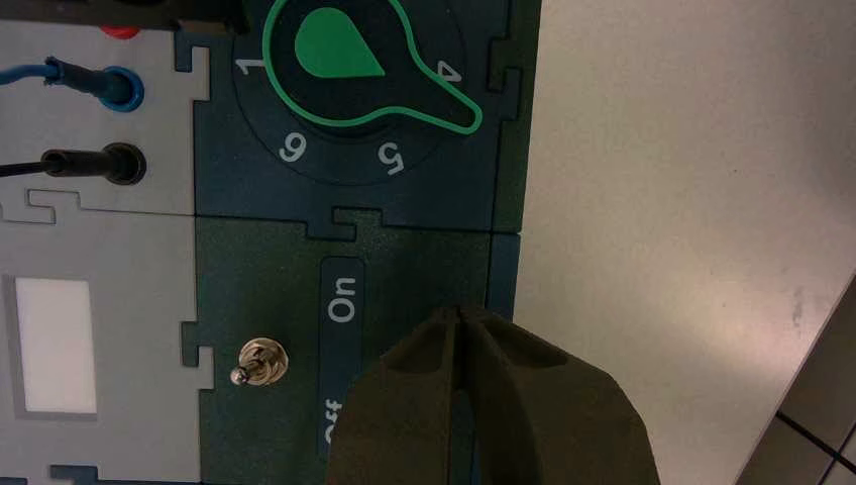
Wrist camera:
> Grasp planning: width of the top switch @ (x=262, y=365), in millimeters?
Around 17 millimeters, I'd say.
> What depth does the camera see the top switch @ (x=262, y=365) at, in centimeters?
It's roughly 14.8 centimeters from the lens.
